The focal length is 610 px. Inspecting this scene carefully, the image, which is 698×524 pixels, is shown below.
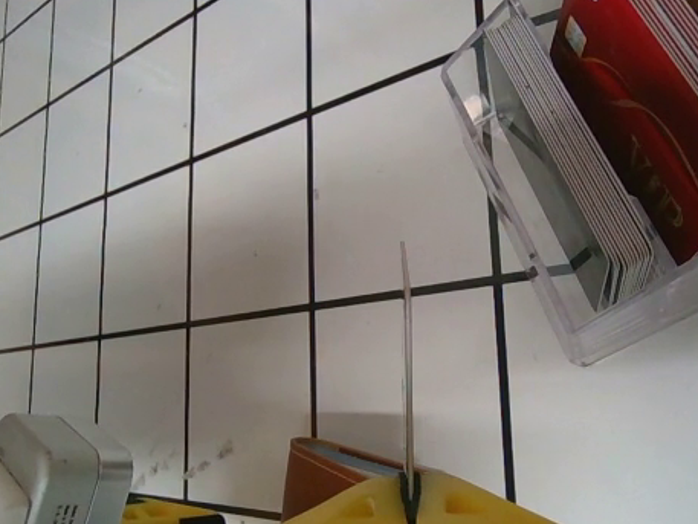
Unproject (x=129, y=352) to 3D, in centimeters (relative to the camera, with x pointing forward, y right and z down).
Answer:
(39.6, -14.0, 5.8)

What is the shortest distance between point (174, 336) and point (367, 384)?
0.15m

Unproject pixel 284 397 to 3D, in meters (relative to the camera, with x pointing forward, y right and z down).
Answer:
(0.299, -0.031, 0.067)

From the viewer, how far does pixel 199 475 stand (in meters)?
0.33

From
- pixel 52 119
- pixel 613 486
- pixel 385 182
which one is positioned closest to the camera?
pixel 613 486

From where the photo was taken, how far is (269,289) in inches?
12.45

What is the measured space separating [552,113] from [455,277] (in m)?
0.09

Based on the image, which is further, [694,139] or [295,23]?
[295,23]

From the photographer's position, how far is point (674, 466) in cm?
18.1

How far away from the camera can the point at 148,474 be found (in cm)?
36.4

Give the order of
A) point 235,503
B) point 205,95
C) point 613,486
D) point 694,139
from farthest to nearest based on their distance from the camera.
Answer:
point 205,95
point 235,503
point 613,486
point 694,139

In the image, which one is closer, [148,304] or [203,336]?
[203,336]

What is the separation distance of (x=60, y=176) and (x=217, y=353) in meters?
0.25

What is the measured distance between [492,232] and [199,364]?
7.55 inches

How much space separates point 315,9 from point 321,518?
29.8cm

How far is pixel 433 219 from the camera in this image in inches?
10.07

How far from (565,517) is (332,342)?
128 mm

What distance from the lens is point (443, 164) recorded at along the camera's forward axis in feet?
0.84

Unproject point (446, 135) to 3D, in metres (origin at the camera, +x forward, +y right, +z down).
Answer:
(0.257, 0.042, -0.054)

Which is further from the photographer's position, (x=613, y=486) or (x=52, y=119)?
(x=52, y=119)

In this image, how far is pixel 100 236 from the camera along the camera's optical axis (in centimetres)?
43.9

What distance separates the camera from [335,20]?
1.023 ft

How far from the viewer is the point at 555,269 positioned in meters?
0.22
